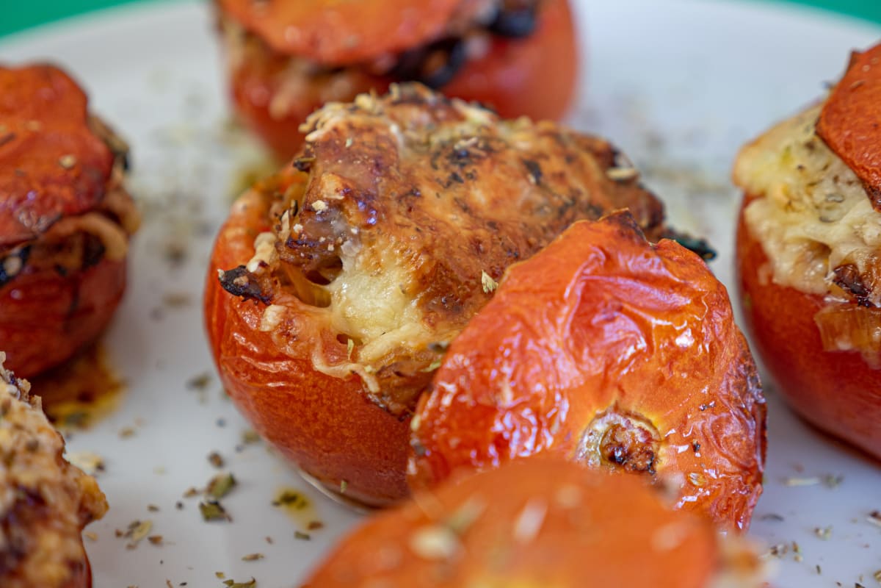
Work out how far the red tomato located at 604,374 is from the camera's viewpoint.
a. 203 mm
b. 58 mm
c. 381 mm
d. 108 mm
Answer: a. 203 mm
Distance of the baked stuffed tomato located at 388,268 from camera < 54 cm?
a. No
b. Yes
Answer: b. Yes
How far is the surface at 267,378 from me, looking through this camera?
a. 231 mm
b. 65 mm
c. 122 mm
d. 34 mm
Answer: a. 231 mm
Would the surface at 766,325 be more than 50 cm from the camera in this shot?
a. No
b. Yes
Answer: a. No
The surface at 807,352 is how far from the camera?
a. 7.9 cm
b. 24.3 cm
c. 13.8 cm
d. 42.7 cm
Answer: b. 24.3 cm
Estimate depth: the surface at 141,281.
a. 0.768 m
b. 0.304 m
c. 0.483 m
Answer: b. 0.304 m
